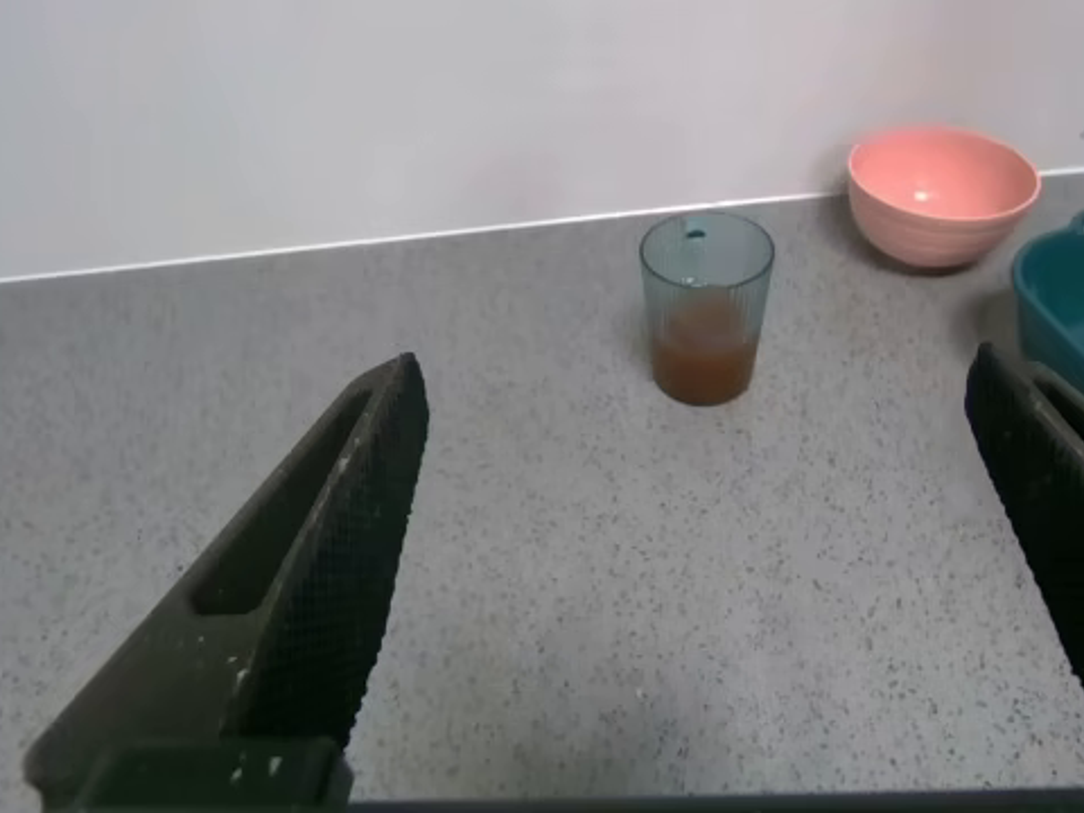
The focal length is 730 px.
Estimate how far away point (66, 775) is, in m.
0.061
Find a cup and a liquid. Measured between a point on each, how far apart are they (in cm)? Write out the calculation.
Cup: at (705, 249), depth ~ 50.3 cm
Liquid: at (705, 348), depth ~ 46.6 cm
Offset in the image plane ~ 7.1 cm
Depth offset = 50.3 - 46.6 = 3.7 cm
Distance = sqrt(offset in the image plane**2 + depth offset**2) = sqrt(7.1**2 + 3.7**2) = 8.0 cm
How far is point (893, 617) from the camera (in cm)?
39.5
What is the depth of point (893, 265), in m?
0.616
